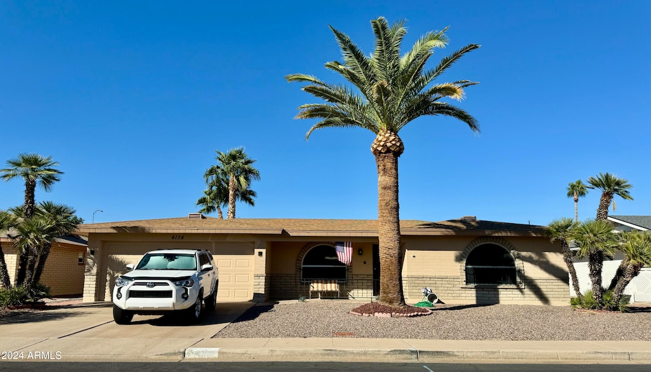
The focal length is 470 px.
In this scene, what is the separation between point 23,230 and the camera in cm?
1517

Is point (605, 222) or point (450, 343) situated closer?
point (450, 343)

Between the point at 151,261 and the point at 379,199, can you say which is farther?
the point at 379,199

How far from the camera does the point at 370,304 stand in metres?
14.4

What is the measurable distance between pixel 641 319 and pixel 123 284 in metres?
14.6

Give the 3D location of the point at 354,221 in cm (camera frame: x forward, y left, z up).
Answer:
(2225, -137, -169)

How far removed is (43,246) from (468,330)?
45.0ft

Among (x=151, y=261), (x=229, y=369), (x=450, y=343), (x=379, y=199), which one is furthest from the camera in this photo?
(x=379, y=199)

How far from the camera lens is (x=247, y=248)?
61.0 ft

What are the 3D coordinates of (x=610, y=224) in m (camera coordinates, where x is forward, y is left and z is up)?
(15.84, -9.64, -1.29)

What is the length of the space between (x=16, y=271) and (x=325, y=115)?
1170cm

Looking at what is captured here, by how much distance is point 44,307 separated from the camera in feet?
50.2

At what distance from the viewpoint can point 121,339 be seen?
9852mm

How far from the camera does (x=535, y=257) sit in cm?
1852

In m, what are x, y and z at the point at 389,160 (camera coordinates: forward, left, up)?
(14.99, -2.04, 0.81)

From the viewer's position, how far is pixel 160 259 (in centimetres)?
1259

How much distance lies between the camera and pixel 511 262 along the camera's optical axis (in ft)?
60.9

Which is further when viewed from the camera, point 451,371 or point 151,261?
point 151,261

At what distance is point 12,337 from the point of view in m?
10.0

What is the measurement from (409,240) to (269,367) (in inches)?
451

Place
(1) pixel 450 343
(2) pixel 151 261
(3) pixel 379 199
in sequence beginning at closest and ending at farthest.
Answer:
(1) pixel 450 343 → (2) pixel 151 261 → (3) pixel 379 199

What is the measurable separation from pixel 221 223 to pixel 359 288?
6.47 metres

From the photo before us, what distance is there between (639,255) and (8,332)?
17.5 metres
